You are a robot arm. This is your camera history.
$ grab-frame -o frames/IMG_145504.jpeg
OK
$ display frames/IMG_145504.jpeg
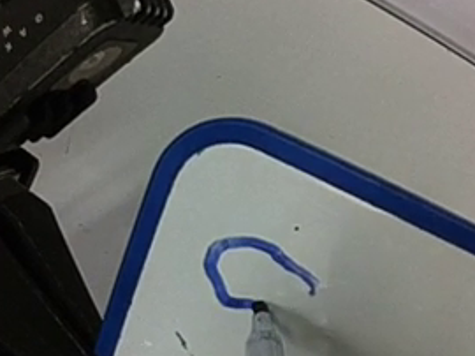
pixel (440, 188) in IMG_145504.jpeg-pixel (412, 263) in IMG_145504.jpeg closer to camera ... pixel (412, 263) in IMG_145504.jpeg
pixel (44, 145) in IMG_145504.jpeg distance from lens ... 38.0 cm
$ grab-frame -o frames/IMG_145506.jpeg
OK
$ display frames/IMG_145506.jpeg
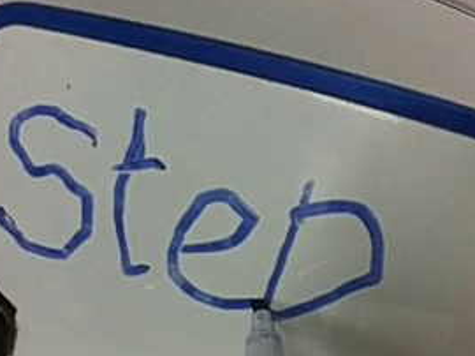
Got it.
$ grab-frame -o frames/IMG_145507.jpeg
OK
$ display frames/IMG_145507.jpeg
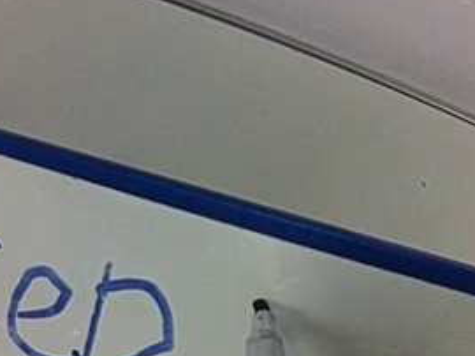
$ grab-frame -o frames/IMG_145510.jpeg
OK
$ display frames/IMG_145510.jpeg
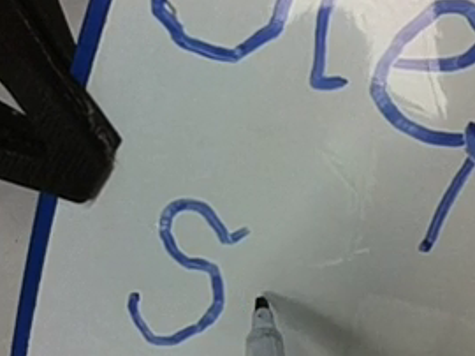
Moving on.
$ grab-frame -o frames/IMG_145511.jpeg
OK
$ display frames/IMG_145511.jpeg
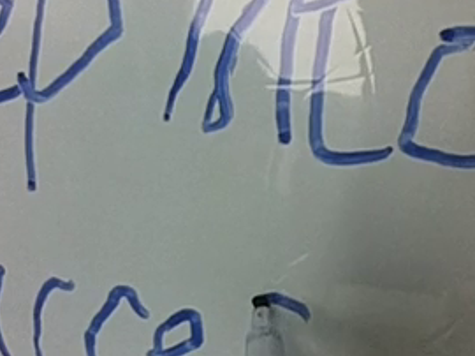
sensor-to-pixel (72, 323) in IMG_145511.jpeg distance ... 15.5 cm
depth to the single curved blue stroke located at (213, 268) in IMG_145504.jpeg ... 13.6 cm
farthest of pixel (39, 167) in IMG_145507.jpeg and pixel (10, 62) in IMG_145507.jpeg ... pixel (10, 62) in IMG_145507.jpeg
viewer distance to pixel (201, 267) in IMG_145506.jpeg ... 13.9 cm
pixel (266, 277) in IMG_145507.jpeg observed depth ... 13.6 cm
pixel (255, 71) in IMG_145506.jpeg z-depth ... 12.3 cm
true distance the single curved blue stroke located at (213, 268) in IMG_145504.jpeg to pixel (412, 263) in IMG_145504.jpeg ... 4.4 cm
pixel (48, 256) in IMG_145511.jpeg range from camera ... 15.1 cm
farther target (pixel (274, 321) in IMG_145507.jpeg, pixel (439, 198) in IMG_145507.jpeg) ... pixel (439, 198) in IMG_145507.jpeg
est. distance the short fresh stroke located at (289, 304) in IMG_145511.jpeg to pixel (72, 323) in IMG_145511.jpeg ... 6.0 cm
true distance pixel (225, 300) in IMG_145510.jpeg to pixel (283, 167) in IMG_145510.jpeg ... 3.7 cm
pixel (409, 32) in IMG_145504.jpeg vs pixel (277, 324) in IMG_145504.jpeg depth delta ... 38.7 cm
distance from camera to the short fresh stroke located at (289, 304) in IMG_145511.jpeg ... 13.7 cm
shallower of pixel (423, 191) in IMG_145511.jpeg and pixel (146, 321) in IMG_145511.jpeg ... pixel (423, 191) in IMG_145511.jpeg
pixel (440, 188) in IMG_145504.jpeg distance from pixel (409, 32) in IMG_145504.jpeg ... 18.1 cm
